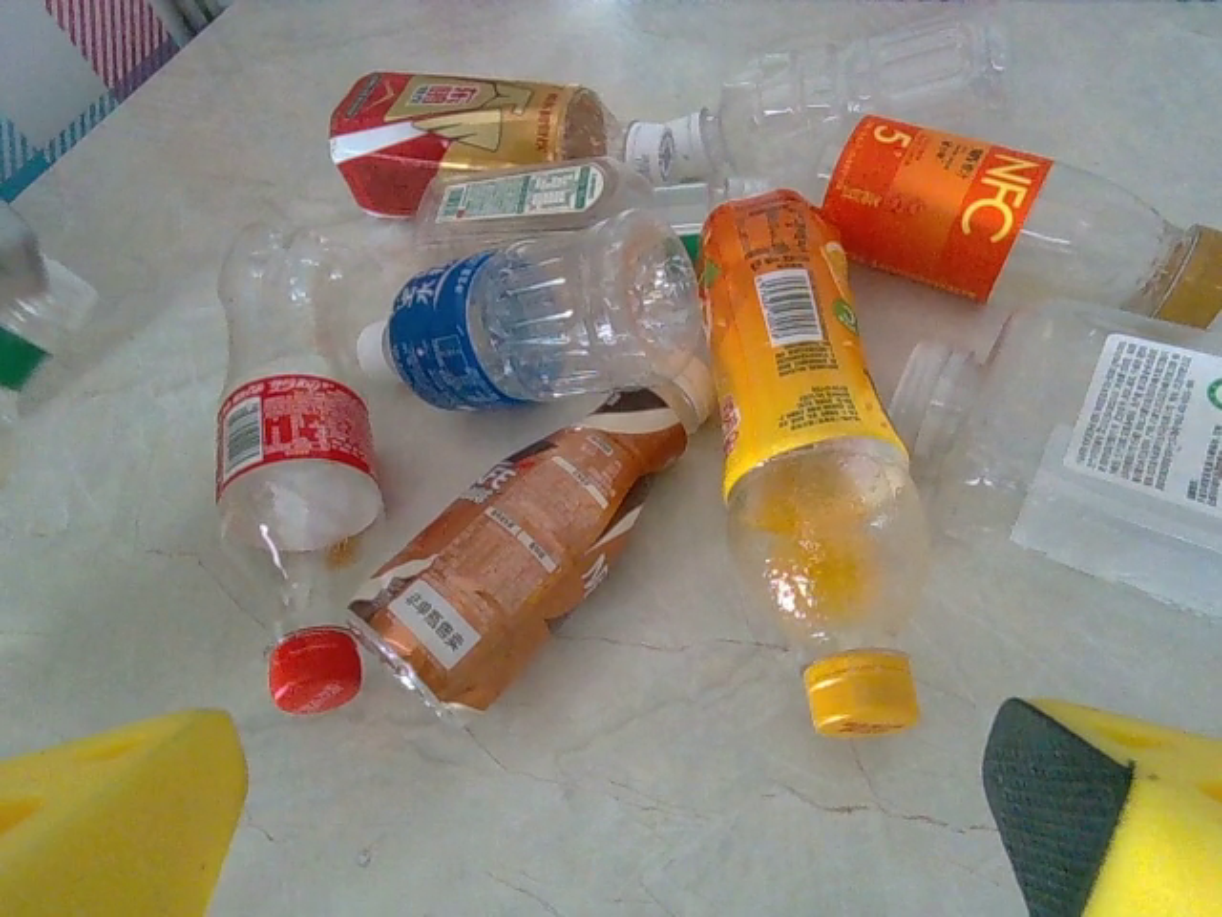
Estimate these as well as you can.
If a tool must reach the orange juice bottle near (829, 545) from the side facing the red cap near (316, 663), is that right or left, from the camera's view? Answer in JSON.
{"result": "left"}
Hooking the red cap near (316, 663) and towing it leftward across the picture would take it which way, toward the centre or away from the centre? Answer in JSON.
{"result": "away from the centre"}
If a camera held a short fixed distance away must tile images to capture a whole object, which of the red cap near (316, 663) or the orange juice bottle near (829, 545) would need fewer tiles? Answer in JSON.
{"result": "the red cap"}
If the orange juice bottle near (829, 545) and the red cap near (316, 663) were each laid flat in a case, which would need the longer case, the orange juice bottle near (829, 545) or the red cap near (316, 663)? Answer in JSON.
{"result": "the orange juice bottle"}
